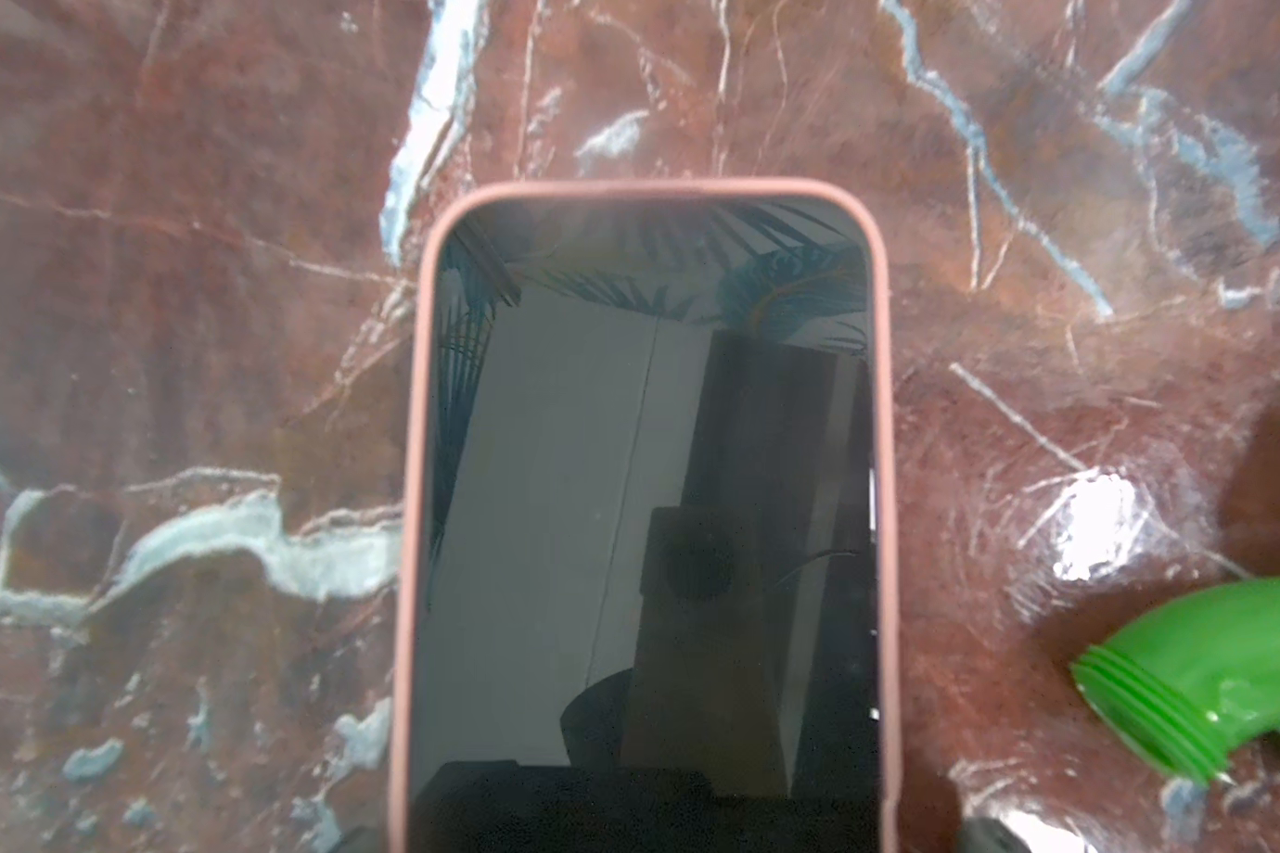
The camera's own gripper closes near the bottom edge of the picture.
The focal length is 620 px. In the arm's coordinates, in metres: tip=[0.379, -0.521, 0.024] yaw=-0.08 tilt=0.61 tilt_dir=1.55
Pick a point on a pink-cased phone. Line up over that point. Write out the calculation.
Pink-cased phone: at (595, 193)
Going straight down, the gripper lands at: (672, 846)
Error right in the picture ≈ -0.012 m
Error up in the picture ≈ 0.096 m
Picture right, in the arm's axes = (cos(yaw), sin(yaw)) = (cos(-0.08), sin(-0.08)) = (0.997, -0.080)
Picture up, in the arm's axes = (-sin(yaw), cos(yaw)) = (0.080, 0.997)
Move = error right × picture right + error up × picture up = -0.012 × (0.997, -0.080) + 0.096 × (0.080, 0.997) = (-0.004, 0.097) m
New position = tip + move = (0.379, -0.521) + (-0.004, 0.097) = (0.375, -0.424) m
Distance to move = √((-0.004)² + 0.097²) = 0.097 m
Lined up to begin with (within 0.02 m)? 0.097 ≥ 0.02, so no
